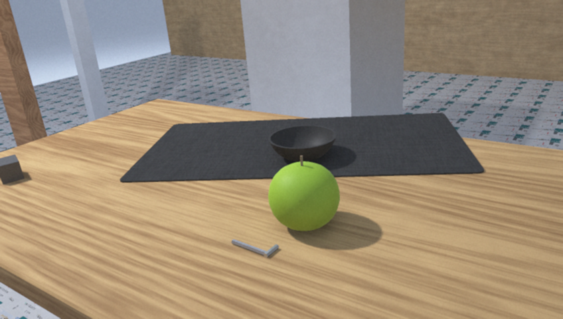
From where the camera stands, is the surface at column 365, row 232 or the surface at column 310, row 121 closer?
surface at column 365, row 232
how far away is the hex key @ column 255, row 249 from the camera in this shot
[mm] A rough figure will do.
430
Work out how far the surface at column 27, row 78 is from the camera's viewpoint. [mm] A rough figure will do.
1727
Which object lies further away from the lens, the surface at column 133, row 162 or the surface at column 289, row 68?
surface at column 289, row 68
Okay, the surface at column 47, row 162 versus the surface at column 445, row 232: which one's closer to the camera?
surface at column 445, row 232
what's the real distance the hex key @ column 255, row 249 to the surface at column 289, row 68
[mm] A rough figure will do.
1436
